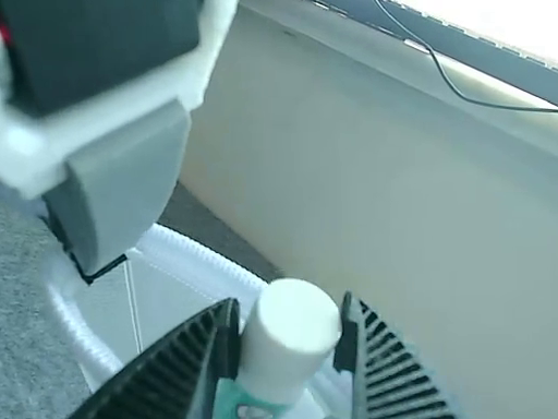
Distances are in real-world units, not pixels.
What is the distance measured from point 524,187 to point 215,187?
35.0 cm

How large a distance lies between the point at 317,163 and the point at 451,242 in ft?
0.52

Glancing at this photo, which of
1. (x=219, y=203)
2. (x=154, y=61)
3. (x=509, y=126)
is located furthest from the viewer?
(x=219, y=203)

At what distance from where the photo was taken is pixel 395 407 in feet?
0.28

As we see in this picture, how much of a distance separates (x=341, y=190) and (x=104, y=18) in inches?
16.37

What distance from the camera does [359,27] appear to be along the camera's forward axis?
1.435 feet

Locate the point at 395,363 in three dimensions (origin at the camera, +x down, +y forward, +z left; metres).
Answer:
(0.031, 0.099, -0.023)

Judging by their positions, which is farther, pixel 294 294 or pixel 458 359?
pixel 458 359

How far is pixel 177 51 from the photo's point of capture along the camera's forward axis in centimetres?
10.3

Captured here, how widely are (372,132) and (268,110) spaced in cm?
13.2

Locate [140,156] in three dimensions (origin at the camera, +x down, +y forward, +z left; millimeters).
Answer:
(-12, 113, 32)

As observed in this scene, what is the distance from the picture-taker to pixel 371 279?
0.48m

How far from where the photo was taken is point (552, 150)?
0.36 metres

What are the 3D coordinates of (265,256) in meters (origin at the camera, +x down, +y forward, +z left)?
(0.054, 0.558, 0.016)

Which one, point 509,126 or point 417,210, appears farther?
point 417,210

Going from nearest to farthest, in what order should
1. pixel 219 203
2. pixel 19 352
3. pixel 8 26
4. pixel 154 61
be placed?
pixel 8 26
pixel 154 61
pixel 19 352
pixel 219 203

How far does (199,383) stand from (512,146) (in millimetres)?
360

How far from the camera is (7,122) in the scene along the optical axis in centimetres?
8.9

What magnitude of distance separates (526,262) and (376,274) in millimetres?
135

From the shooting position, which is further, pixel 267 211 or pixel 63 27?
pixel 267 211

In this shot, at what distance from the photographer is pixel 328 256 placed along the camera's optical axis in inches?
20.07

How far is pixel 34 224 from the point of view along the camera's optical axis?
0.43m

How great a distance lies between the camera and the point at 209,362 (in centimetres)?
10.3
